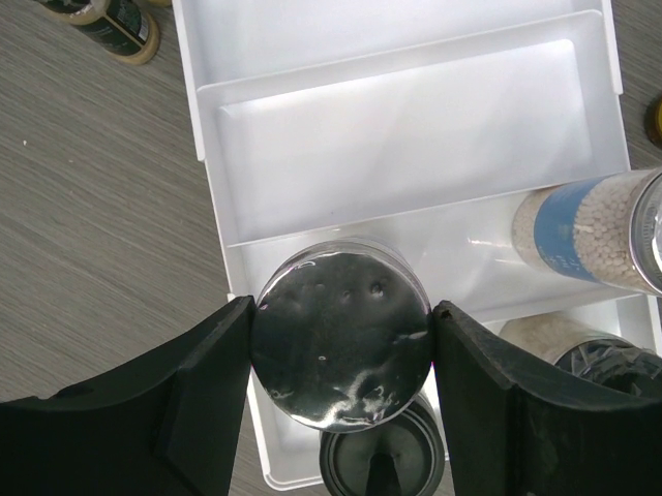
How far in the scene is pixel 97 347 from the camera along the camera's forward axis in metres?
0.336

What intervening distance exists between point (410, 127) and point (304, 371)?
0.226 m

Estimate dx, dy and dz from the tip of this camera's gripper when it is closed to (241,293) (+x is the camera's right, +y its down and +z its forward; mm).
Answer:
(-63, 11, 154)

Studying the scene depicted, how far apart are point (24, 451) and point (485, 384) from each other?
0.225 ft

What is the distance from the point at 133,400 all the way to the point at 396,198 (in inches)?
10.53

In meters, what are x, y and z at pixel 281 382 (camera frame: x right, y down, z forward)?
(-0.015, 0.041, 0.135)

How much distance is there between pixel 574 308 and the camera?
1.015ft

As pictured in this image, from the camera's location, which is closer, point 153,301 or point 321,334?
point 321,334

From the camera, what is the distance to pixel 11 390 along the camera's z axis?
1.118 feet

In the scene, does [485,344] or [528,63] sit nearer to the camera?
[485,344]

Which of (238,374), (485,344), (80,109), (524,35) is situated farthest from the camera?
(80,109)

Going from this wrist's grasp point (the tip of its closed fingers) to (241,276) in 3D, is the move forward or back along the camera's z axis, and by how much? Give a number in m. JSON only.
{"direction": "forward", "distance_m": 0.160}

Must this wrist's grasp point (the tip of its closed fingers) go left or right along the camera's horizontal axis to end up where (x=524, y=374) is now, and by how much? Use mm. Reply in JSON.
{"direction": "right", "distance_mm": 32}

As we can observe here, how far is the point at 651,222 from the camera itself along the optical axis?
0.165m

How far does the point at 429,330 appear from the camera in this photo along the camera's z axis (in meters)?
0.130

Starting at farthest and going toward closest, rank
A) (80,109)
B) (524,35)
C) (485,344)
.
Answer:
1. (80,109)
2. (524,35)
3. (485,344)

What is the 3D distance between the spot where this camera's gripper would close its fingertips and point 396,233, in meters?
0.176

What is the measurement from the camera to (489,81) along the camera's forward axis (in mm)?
309

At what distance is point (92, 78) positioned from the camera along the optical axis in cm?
32.9

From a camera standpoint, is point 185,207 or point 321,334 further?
point 185,207

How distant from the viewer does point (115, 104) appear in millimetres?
328

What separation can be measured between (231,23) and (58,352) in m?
0.272

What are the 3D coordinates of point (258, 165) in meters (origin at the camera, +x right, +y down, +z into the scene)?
(-0.051, -0.058, 0.321)

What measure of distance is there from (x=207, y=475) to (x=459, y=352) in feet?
0.197

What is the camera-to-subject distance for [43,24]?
1.080 ft

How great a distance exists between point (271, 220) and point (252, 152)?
0.164 feet

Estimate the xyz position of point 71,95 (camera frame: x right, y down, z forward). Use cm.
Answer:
(-18.7, -11.0, 33.0)
